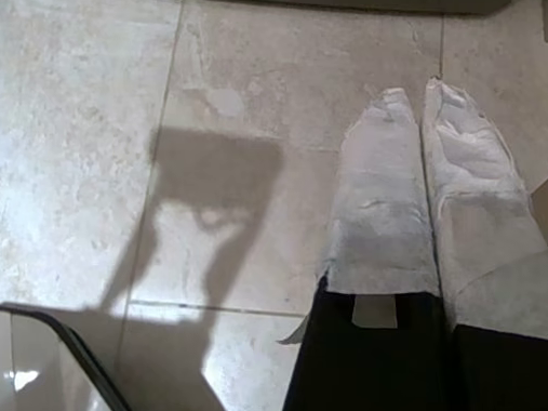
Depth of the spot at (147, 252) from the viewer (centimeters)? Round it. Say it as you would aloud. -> eighty centimetres
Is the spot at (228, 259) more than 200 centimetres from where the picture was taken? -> no
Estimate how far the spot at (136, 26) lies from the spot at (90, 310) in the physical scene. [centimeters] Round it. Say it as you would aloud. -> thirty-four centimetres
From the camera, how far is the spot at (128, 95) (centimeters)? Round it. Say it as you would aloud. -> eighty-five centimetres
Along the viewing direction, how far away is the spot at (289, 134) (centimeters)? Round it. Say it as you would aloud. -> eighty-two centimetres
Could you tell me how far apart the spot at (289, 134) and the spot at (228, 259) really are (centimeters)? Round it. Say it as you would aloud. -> sixteen centimetres
